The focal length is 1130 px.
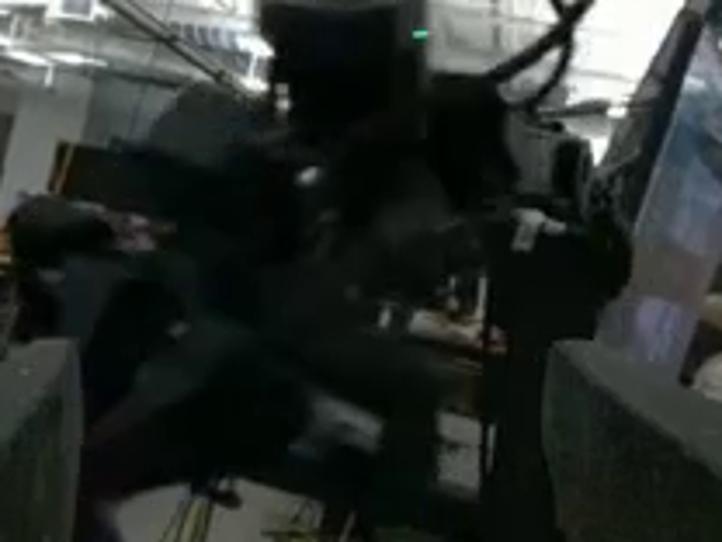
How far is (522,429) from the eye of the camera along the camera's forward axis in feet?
2.424

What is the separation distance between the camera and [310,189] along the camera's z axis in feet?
1.235

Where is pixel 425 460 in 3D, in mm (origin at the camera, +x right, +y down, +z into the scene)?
(18, 57, 351)

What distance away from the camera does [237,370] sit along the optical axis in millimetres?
358

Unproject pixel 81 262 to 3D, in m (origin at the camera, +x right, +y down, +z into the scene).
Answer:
(-0.101, -0.003, 0.396)

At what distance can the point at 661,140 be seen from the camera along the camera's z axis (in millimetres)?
1252

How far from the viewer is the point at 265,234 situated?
37.4 centimetres

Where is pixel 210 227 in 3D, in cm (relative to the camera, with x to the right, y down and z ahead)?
(-5.3, -1.5, 38.6)

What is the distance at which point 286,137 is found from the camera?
36.2cm

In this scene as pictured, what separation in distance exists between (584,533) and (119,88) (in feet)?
17.994

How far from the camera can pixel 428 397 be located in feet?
1.126

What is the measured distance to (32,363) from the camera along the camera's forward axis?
0.320ft

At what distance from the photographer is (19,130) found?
17.204 ft
